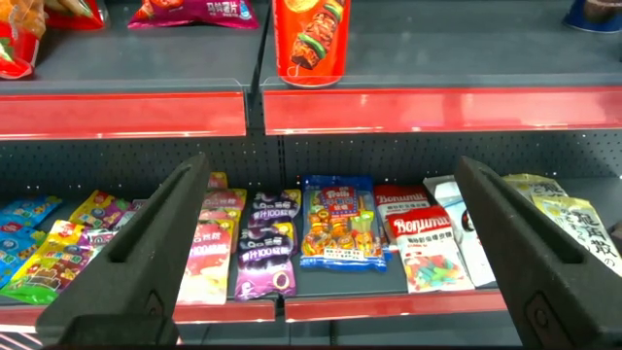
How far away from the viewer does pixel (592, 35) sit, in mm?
397 millimeters, roughly.
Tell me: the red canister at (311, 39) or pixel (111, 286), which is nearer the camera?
It's pixel (111, 286).
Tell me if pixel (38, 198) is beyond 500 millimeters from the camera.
yes
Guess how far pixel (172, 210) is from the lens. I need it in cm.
Its depth is about 9.3 centimeters.
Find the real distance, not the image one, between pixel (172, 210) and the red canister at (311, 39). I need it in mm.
Roughly 211 millimeters in a straight line.
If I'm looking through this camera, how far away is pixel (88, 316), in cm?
Estimated at 6.3 centimeters.
